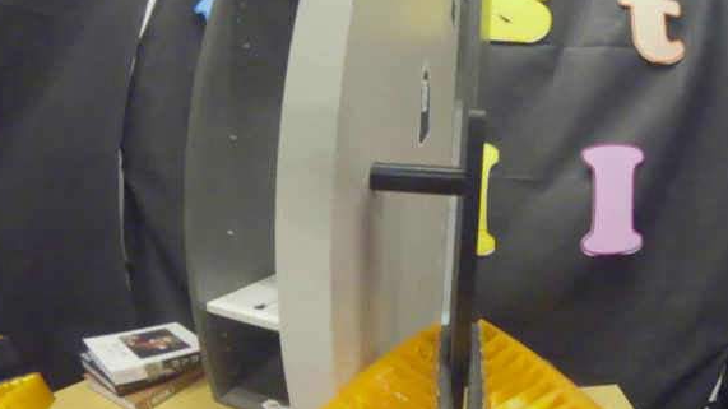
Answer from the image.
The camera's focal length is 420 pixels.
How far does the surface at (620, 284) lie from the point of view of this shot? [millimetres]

~441mm.

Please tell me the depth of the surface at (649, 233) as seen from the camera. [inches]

~16.7in.

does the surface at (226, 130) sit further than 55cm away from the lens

No.

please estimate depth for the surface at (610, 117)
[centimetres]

~43.0cm.

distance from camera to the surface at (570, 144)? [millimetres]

~449mm.

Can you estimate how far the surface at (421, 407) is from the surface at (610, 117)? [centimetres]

~48.3cm.

